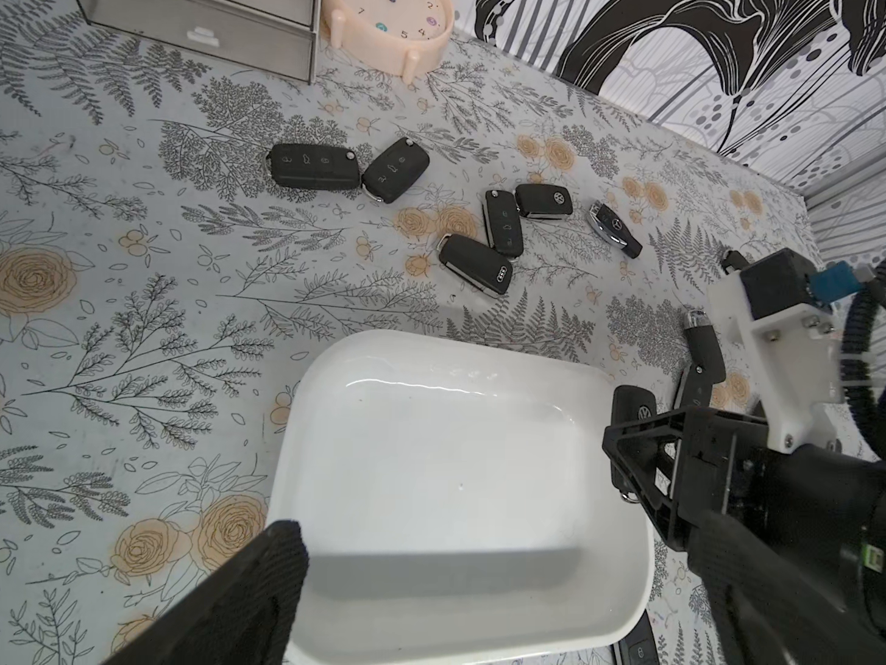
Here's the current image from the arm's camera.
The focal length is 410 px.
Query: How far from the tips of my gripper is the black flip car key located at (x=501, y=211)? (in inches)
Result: 12.8 in.
